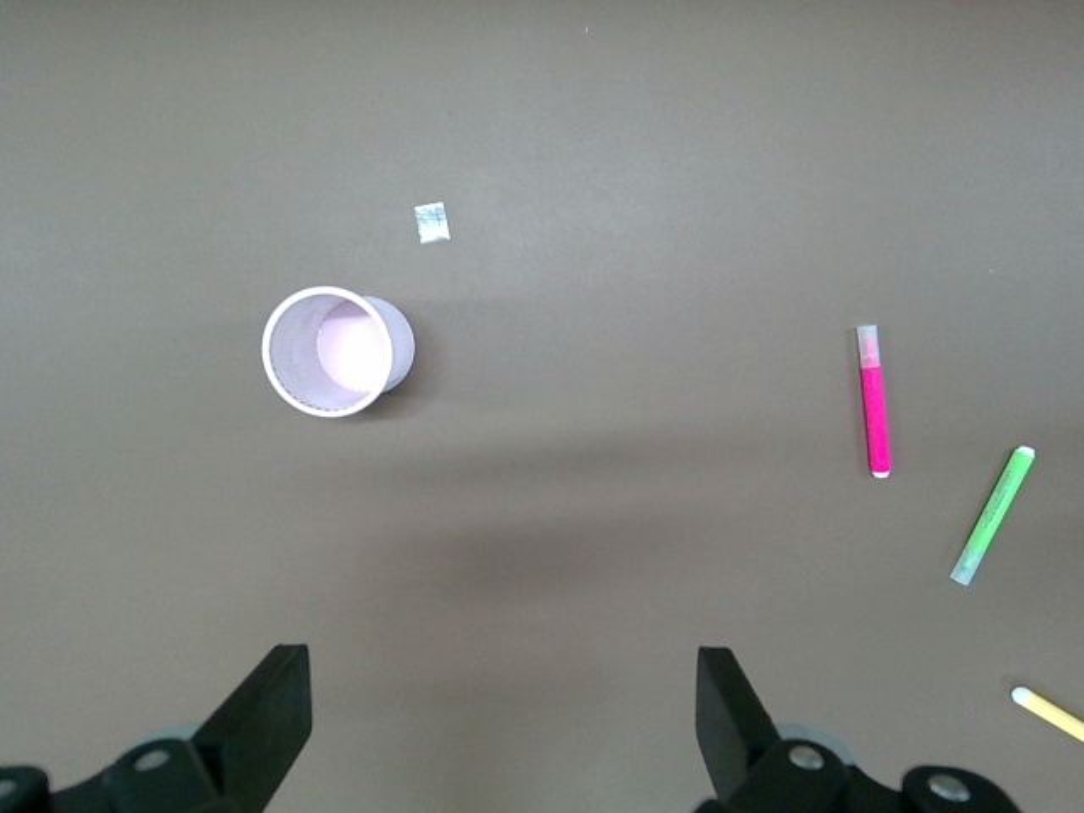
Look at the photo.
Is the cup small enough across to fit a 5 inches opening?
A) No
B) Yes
B
